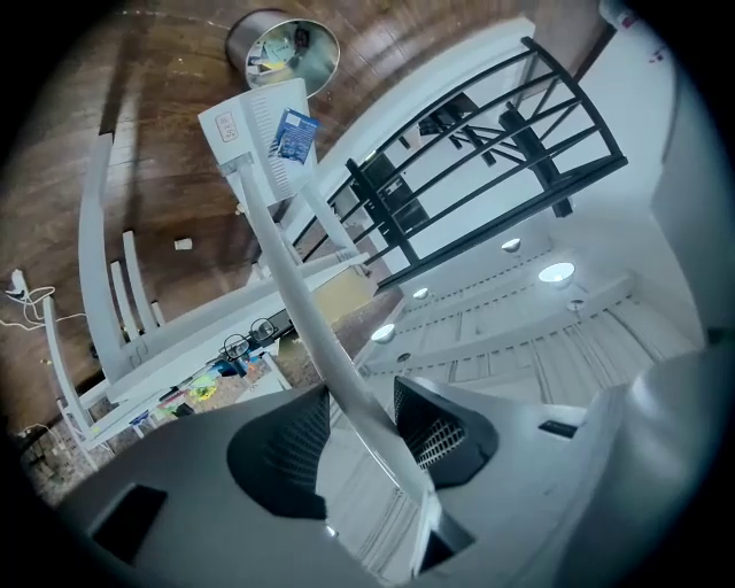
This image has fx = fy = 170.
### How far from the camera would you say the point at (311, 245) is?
4066 millimeters

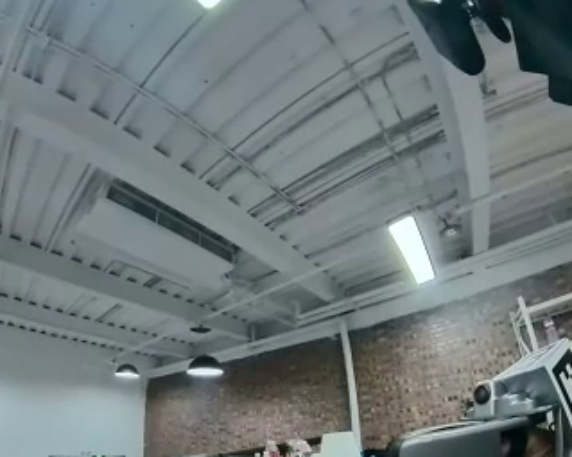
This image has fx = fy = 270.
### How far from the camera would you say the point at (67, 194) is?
1993 millimeters

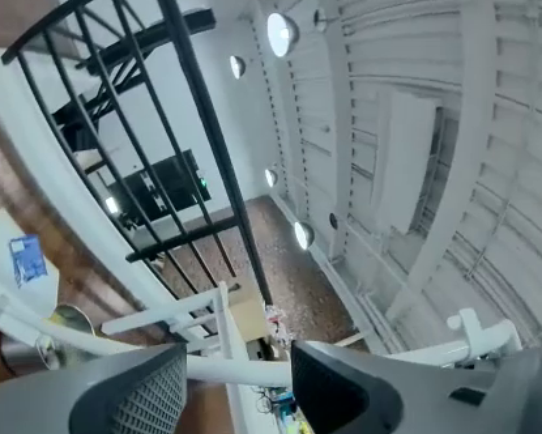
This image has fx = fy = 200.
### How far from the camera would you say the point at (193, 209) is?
6354 millimeters

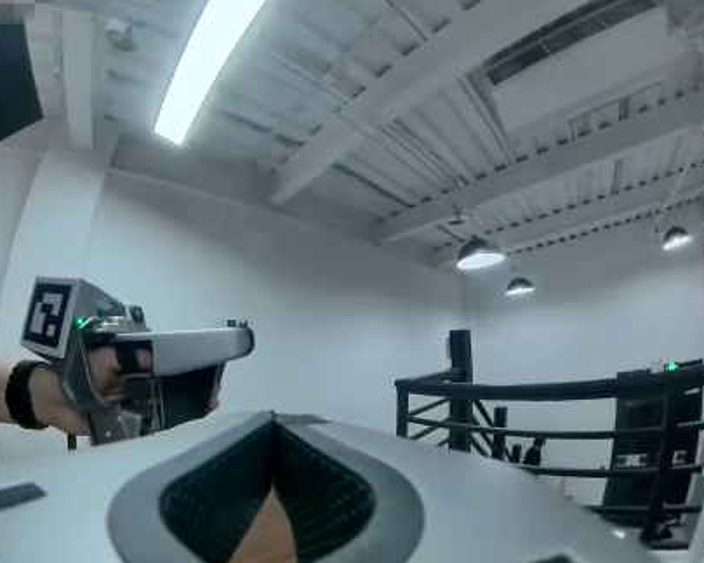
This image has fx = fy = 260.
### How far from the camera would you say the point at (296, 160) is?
2336 millimeters

